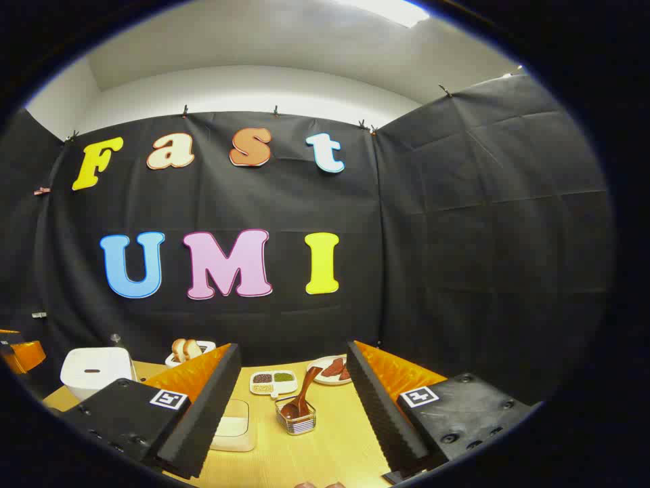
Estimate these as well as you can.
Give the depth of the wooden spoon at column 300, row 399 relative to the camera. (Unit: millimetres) The wooden spoon at column 300, row 399 is at a depth of 375 mm.
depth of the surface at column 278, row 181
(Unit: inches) The surface at column 278, row 181 is at a depth of 38.9 in.
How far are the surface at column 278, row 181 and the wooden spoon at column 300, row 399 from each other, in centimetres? A string stretched from the surface at column 278, row 181 to the wooden spoon at column 300, row 399 would measure 97.5 cm.
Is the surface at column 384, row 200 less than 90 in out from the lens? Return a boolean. True
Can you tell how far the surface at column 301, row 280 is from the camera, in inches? Seen from the camera, the surface at column 301, row 280 lies at a depth of 37.4 in.
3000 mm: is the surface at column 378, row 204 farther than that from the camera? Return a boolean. False
